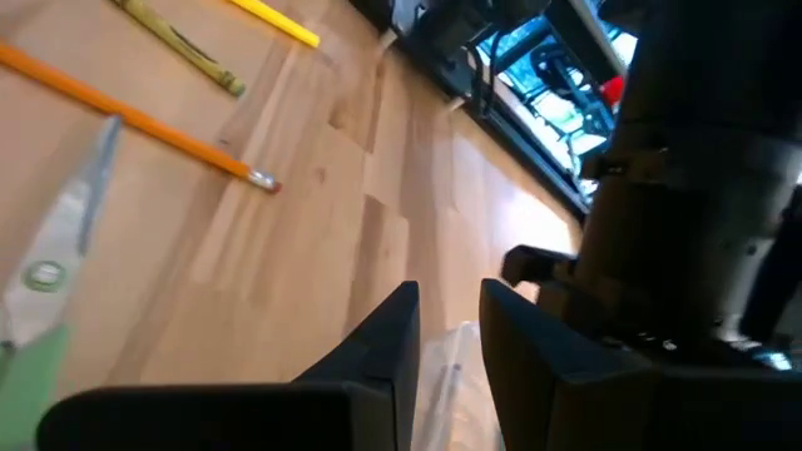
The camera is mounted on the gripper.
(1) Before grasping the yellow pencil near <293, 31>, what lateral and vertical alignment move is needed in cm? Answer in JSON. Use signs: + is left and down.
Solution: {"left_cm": 9.8, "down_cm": -8.5}
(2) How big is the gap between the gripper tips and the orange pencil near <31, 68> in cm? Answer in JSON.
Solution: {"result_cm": 19.5}
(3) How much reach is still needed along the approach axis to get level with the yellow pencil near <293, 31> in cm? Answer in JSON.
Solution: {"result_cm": 24.1}
